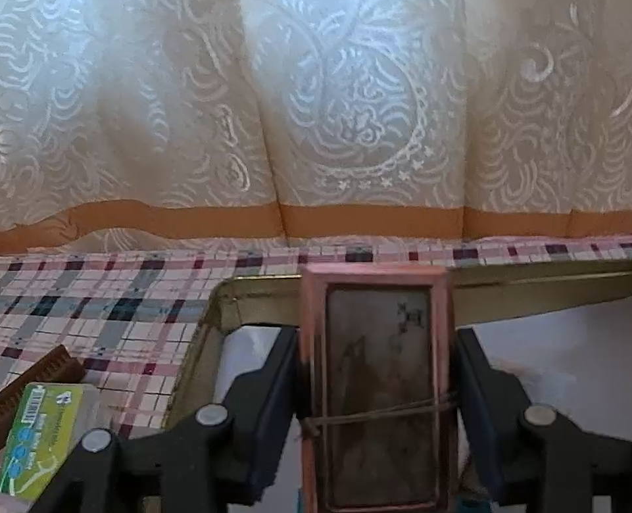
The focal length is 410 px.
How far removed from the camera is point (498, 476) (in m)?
0.064

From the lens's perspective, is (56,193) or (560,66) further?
(56,193)

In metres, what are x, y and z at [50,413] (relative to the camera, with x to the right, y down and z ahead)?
(-0.139, 0.080, 0.162)

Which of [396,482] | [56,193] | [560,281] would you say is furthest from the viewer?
[56,193]

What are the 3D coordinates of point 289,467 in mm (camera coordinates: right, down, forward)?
(-14, 93, 161)

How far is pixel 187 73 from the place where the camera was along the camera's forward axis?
0.247m

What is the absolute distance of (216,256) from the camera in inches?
12.56

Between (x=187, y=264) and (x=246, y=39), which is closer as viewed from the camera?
(x=246, y=39)

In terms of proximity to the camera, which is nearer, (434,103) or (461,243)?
(434,103)

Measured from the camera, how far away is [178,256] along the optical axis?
32.1cm

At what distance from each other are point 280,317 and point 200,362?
5.8 centimetres

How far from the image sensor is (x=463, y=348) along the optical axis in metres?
0.100

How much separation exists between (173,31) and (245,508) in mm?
273

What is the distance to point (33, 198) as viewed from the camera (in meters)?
0.316

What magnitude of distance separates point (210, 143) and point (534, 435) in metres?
0.276

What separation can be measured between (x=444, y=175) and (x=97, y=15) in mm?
315

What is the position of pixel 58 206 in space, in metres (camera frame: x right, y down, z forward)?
(-0.254, -0.044, 0.332)

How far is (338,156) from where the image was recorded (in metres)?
0.289

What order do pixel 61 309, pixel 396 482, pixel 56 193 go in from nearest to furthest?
pixel 396 482 < pixel 61 309 < pixel 56 193

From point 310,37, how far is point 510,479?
259 mm

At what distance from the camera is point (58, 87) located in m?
0.278

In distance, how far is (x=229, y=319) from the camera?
215mm

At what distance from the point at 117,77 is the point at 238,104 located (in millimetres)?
110
